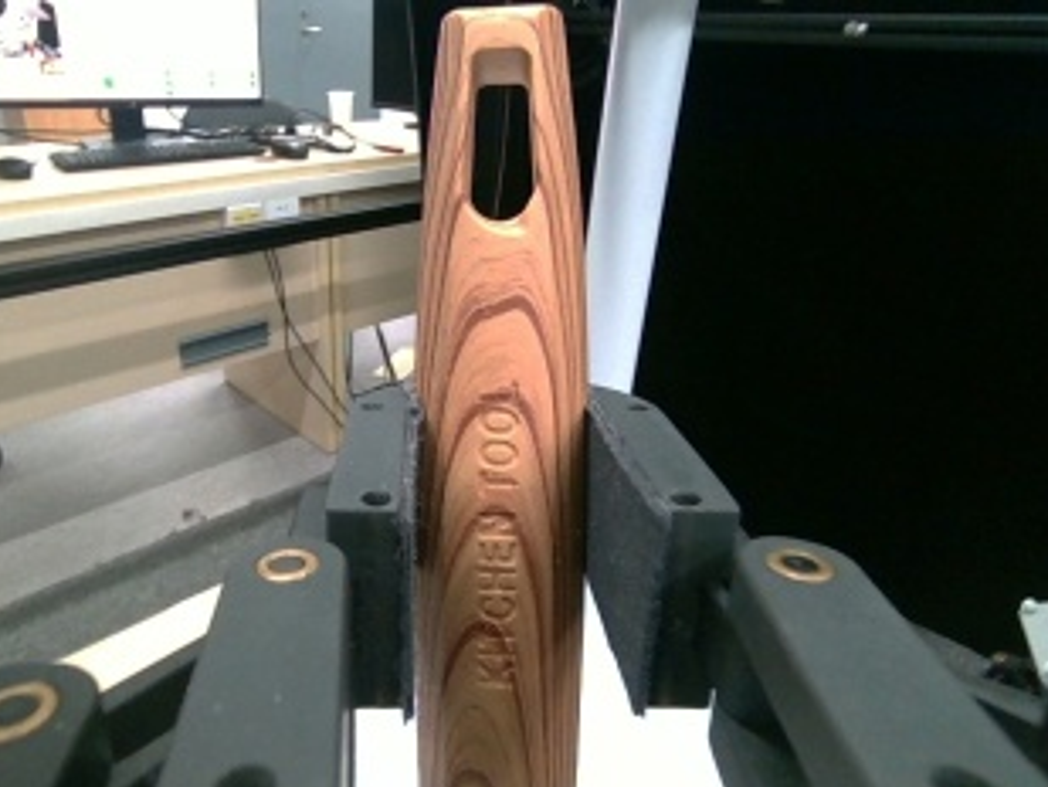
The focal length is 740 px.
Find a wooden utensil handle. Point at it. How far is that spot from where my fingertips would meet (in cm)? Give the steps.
Where the fingertips would meet: pixel (483, 456), depth ≈ 11.4 cm
Wooden utensil handle: pixel (503, 273), depth ≈ 9.4 cm
Ahead = object depth − fingertip depth = 9.4 − 11.4 = -2.0 cm
Right of the fingertips ≈ 0.1 cm
Down from the fingertips ≈ -2.5 cm
Distance = √(ahead² + right² + down²) = √((-2.0)² + 0.1² + (-2.5)²) = 3.2 cm
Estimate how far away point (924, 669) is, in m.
0.056
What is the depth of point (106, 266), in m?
1.055
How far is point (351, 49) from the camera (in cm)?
383.2
